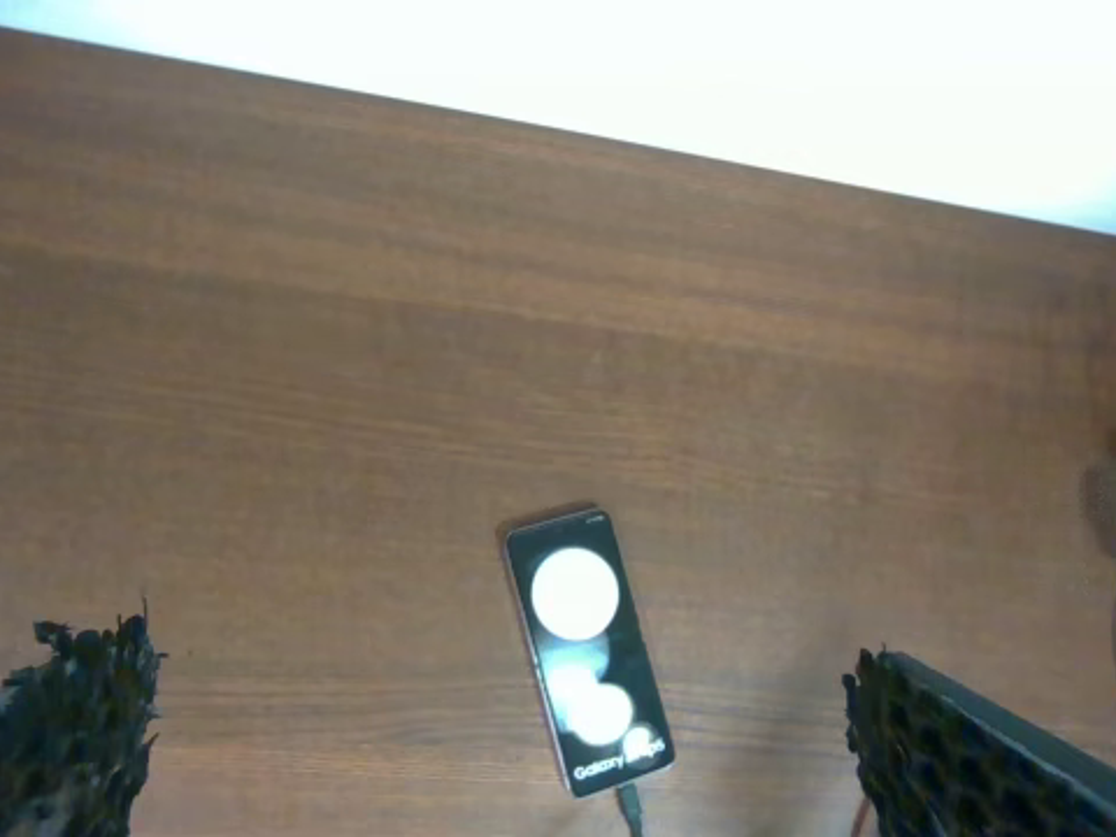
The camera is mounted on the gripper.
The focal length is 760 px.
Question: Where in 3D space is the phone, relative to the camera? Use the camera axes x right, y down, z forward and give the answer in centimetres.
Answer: (4.6, 15.0, 46.9)

